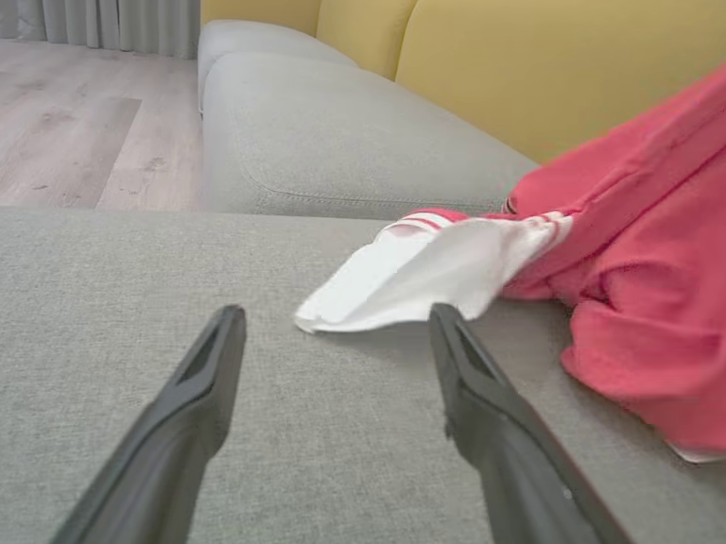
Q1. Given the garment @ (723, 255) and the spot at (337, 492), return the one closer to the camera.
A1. The spot at (337, 492)

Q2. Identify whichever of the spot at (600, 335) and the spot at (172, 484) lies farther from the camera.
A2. The spot at (600, 335)

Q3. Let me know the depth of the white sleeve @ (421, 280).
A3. Approx. 9.7 inches

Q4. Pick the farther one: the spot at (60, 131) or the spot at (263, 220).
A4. The spot at (60, 131)

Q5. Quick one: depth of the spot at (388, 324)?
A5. Approx. 10.1 inches

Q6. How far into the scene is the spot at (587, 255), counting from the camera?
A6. Approx. 10.7 inches

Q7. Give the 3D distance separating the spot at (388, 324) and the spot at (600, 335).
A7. Approx. 4.2 inches

